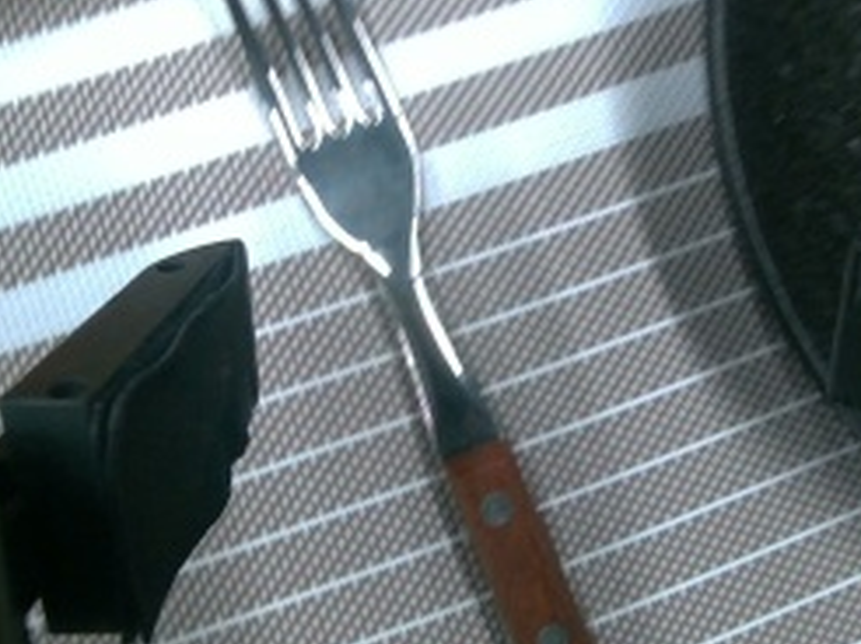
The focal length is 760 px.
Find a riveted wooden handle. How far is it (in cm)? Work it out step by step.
Location: (509, 526)
Opposite edges: (483, 570), (547, 543)
Apparent span = √((547 - 483)² + (570 - 543)²) = 69 px
True span ≈ 1.3 cm
Depth = focal length × true span / apparent span = 760 × 1.3 / 69 = 14.3 cm
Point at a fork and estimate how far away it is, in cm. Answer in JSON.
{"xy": [323, 85], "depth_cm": 15.0}
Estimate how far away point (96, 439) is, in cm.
6.2
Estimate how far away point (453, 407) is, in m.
0.147
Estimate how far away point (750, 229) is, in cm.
13.3
